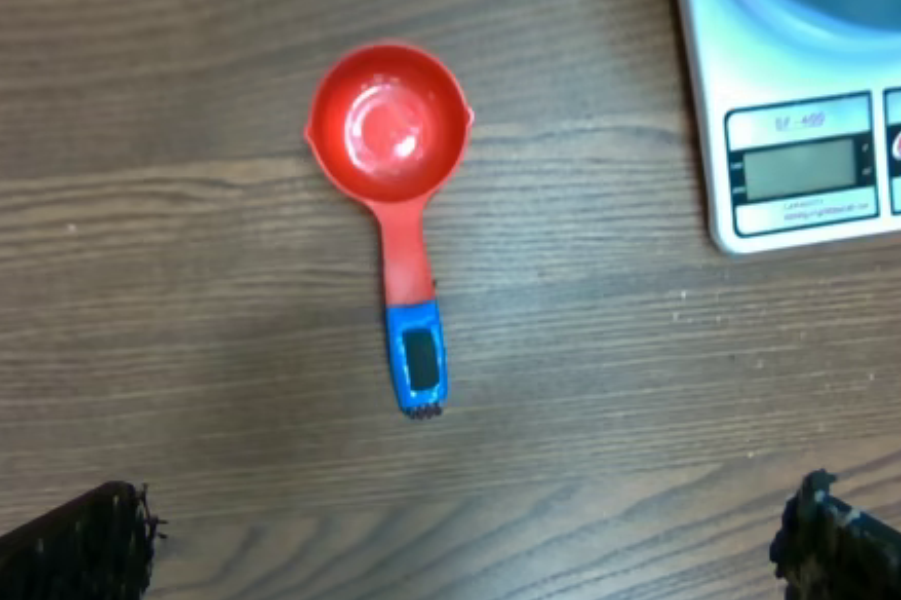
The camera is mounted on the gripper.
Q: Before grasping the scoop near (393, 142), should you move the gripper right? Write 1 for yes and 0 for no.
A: 0
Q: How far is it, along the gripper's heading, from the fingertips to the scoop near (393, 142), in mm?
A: About 219 mm.
